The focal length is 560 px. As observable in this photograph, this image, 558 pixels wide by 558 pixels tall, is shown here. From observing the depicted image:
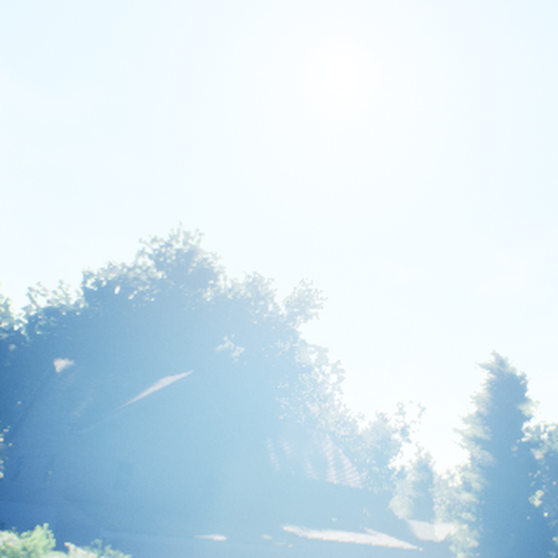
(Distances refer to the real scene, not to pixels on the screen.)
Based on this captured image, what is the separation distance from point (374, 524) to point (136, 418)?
154 ft

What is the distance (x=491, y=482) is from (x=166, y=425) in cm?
1923

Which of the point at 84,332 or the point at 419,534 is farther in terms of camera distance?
the point at 419,534

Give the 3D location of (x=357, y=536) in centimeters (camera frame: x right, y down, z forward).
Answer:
(463, 1529, 3052)

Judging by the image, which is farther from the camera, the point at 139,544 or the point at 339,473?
the point at 339,473

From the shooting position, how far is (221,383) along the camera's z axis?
40963 mm

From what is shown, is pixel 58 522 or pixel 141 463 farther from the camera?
pixel 141 463

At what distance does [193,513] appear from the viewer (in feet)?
92.8

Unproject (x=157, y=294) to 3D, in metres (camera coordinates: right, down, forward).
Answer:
(-10.71, 2.03, 51.86)

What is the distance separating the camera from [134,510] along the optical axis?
25.6m

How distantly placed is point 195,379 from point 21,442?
36.2ft

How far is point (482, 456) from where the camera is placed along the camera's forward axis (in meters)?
33.1

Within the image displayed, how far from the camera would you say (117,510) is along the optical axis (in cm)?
2468

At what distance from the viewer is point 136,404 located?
91.8 ft

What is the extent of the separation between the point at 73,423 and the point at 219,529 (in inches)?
335

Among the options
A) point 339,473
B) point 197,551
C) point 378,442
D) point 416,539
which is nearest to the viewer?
point 197,551

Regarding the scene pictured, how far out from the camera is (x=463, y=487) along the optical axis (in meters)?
73.4

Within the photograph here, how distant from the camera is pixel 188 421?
98.2 feet

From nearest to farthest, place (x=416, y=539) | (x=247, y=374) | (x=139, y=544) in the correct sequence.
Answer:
1. (x=139, y=544)
2. (x=247, y=374)
3. (x=416, y=539)

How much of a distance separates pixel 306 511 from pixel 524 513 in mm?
13365

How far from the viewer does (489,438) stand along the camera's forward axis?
32.8 m

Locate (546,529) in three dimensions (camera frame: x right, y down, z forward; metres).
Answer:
(15.31, 14.43, 28.73)

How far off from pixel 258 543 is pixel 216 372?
17609 mm
